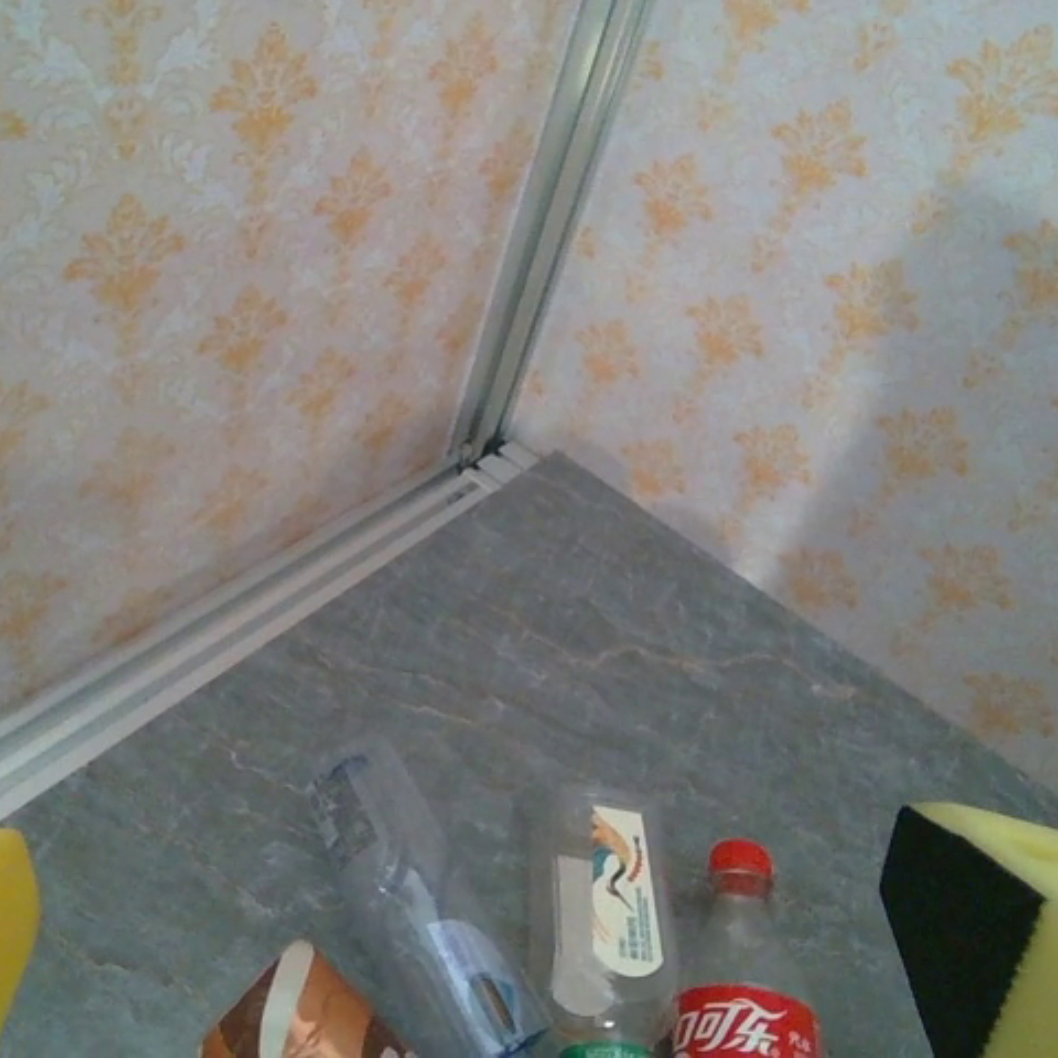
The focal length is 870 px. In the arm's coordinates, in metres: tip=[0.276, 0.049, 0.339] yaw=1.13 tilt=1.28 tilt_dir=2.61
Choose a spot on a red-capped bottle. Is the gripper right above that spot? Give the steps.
Red-capped bottle: pixel (743, 1003)
Spot straight below the gripper: below the picture
Gap right in the picture ~ 0.198 m
Gap up in the picture ~ 0.084 m
Picture right, in the arm's axes = (cos(yaw), sin(yaw)) = (cos(1.13), sin(1.13)) = (0.427, 0.904)
Picture up, in the arm's axes = (-sin(yaw), cos(yaw)) = (-0.904, 0.427)
Move = gap right * picture right + gap up * picture up = 0.198 * (0.427, 0.904) + 0.084 * (-0.904, 0.427) = (0.009, 0.215) m
Goal = tip + move = (0.276, 0.049) + (0.009, 0.215) = (0.285, 0.264) m
Distance to move = sqrt(0.009**2 + 0.215**2) = 0.215 m
Lined up (within 0.02 m)? 0.215 >= 0.02, so no
